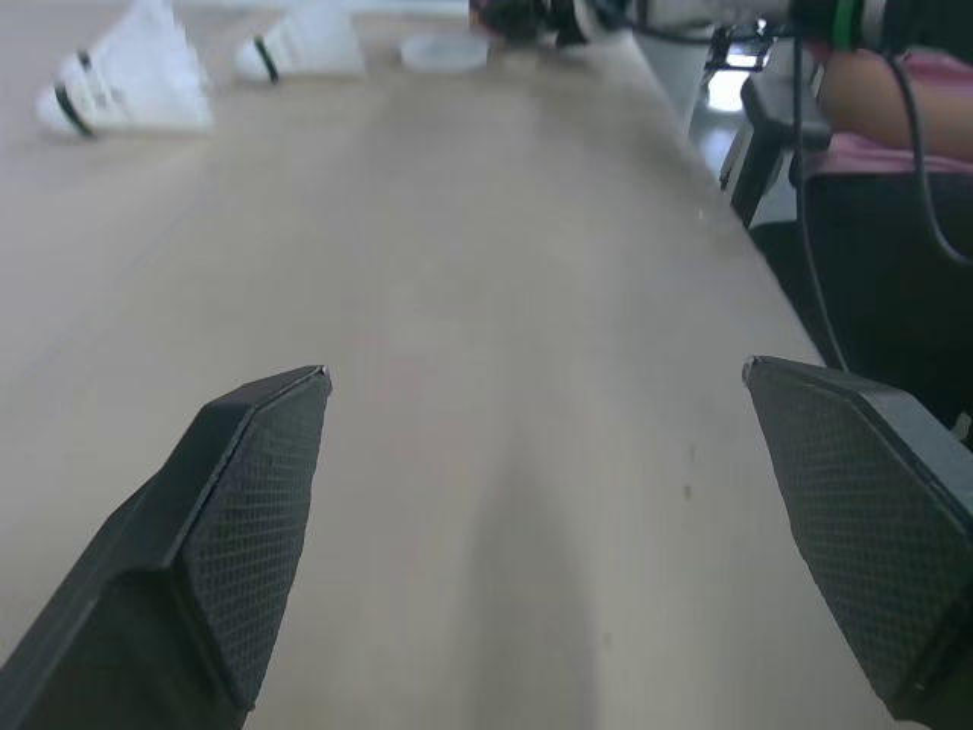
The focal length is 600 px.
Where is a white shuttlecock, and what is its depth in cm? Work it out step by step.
Position in the image: (312, 41)
Edges: (241, 45), (356, 36)
Size in pixels = √((356 − 241)² + (45 − 36)²) = 115 px
Actual size ≈ 7.1 cm
Depth = focal length × actual size / size in pixels = 600 × 7.1 / 115 = 37.0 cm
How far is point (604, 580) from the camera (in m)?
0.14
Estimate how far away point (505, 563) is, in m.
0.14
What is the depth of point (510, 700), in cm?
11.4
